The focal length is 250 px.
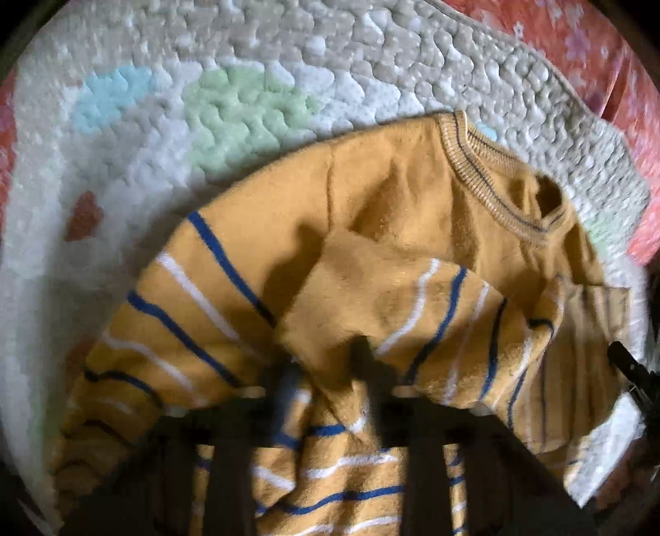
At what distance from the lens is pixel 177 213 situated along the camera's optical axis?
13.3 centimetres

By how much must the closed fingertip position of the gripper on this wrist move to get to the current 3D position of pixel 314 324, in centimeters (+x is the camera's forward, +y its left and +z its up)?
(-2.7, 0.6, 1.6)

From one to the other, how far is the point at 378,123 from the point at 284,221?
93mm

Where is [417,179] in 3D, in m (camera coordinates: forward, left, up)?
(0.139, -0.053, 0.060)

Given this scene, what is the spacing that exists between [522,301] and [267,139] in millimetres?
205

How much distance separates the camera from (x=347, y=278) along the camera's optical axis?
109 millimetres

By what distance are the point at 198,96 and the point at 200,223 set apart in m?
0.102

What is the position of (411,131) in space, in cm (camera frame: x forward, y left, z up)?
(13.2, -5.1, 9.1)

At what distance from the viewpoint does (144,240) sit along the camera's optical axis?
0.413 ft

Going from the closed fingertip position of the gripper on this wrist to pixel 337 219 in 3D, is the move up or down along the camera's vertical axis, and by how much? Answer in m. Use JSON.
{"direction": "up", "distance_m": 0.066}

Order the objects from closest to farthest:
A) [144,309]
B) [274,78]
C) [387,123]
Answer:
[144,309]
[274,78]
[387,123]

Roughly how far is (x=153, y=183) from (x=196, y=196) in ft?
0.120

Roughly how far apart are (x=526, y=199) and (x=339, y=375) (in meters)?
0.194

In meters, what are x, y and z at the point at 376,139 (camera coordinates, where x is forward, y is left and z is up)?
(0.128, -0.027, 0.079)

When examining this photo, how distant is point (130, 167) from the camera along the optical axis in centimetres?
12.5

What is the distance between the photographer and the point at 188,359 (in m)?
0.103

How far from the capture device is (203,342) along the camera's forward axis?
0.349 ft

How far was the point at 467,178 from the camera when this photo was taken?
14.1 cm

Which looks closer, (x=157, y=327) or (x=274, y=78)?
(x=157, y=327)

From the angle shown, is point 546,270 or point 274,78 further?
point 546,270

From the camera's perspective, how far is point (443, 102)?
133 millimetres

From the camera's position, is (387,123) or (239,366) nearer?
(239,366)

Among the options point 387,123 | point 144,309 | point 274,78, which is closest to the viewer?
point 144,309

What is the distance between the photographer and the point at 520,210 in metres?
0.149

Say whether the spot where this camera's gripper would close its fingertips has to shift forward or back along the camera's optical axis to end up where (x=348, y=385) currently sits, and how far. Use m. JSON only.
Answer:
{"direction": "back", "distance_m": 0.034}

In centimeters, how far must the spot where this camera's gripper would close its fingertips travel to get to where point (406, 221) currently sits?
7.9

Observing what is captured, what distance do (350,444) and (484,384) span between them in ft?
0.237
